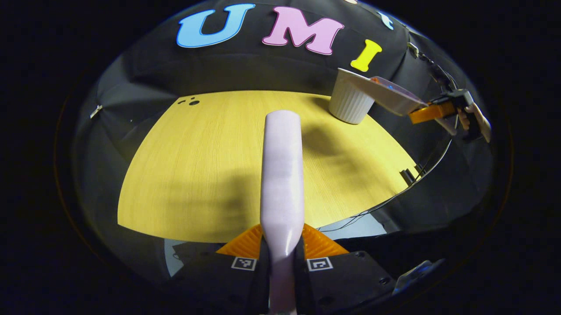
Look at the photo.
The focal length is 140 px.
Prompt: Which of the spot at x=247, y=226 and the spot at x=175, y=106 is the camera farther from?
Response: The spot at x=175, y=106

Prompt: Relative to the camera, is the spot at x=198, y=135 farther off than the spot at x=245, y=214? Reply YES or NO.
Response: YES

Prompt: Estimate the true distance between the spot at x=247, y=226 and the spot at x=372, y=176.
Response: ~386 mm

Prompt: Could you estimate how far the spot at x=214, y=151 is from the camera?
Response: ~347 mm

